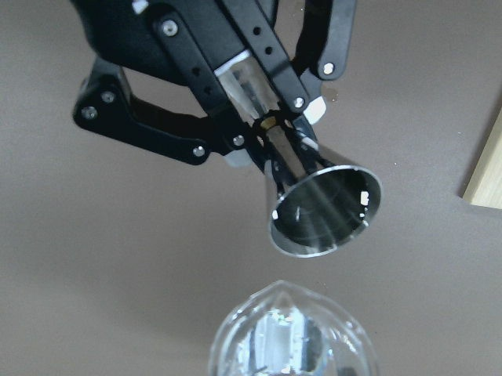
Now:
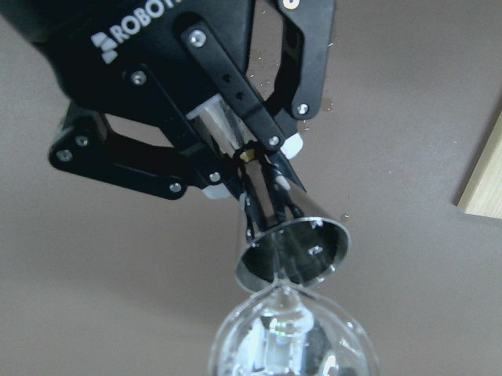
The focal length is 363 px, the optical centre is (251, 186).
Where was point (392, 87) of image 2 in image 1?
[397, 77]
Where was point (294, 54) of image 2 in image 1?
[320, 11]
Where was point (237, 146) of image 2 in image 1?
[256, 116]
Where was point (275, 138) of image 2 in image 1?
[300, 100]
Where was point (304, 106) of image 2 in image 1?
[330, 66]
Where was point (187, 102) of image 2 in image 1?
[215, 57]
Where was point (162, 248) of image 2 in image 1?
[167, 246]
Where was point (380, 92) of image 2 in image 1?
[384, 83]
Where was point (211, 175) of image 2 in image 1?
[235, 139]
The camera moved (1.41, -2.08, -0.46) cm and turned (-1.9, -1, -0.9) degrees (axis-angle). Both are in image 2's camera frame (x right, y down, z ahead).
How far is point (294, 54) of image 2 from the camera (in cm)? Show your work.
Match in image 1: (320, 11)
Lens distortion: small
Without the rotation = (320, 11) rotated by (1.9, 1, 0.9) degrees = (331, -4)
Parallax in y = -4 − 54 = -58 px
Pixels from centre = -4 − 186 = -190 px
Depth = (focal length × move down − pixels from centre × move ahead) ÷ parallax = (363 × (-2.08) − (-190) × (-0.46)) ÷ (-58) = (-755.04 − 87.4) ÷ (-58) = -842.44 ÷ (-58) = 14.5 cm
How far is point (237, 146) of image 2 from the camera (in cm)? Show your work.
Match in image 1: (256, 116)
Lens distortion: small
Without the rotation = (256, 116) rotated by (1.9, 1, 0.9) degrees = (264, 104)
Parallax in y = 104 − 146 = -42 px
Pixels from centre = 104 − 186 = -82 px
Depth = (focal length × move down − pixels from centre × move ahead) ÷ parallax = (363 × (-2.08) − (-82) × (-0.46)) ÷ (-42) = (-755.04 − 37.72) ÷ (-42) = -792.76 ÷ (-42) = 18.9 cm
